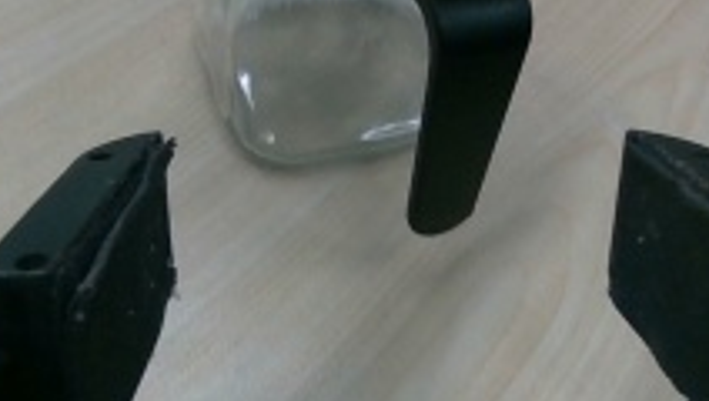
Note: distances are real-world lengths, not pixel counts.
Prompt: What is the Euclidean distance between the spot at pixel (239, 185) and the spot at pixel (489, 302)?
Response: 6.8 cm.

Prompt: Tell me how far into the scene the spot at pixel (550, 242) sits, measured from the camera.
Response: 18.8 cm.

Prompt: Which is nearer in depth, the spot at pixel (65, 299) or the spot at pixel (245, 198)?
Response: The spot at pixel (65, 299).

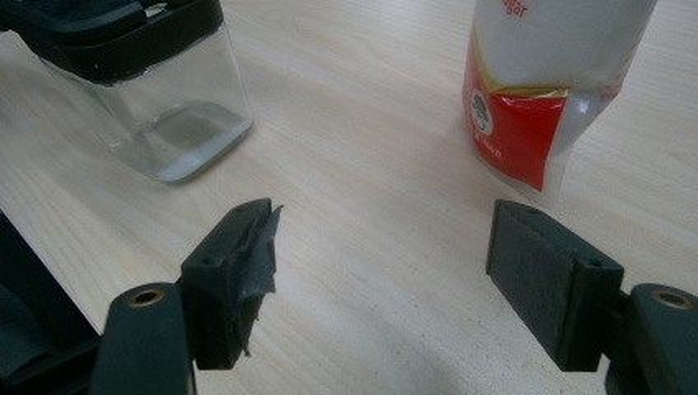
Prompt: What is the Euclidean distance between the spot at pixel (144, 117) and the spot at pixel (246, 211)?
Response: 11.7 cm.

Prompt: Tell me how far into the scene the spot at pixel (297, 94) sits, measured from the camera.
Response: 25.6 cm.

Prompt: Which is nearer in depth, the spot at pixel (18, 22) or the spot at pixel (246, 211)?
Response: The spot at pixel (246, 211).

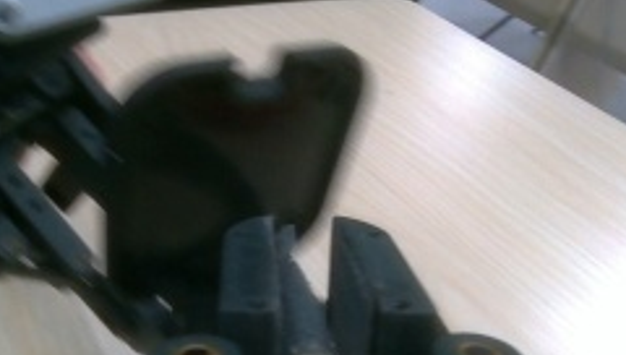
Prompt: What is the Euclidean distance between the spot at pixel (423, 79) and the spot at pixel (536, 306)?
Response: 26.3 cm.

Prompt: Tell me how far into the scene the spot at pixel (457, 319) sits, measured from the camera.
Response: 31.0 cm.

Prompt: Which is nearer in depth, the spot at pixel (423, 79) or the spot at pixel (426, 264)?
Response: The spot at pixel (426, 264).

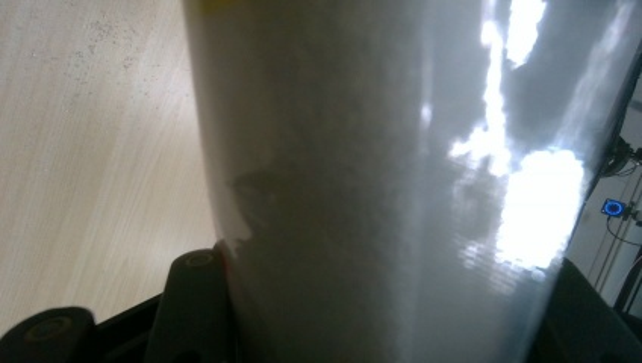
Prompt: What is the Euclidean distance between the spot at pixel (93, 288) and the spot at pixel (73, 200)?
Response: 11.3 cm.

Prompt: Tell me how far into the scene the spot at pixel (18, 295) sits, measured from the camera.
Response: 20.8 cm.

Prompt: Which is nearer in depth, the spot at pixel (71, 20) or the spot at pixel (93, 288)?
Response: The spot at pixel (71, 20).

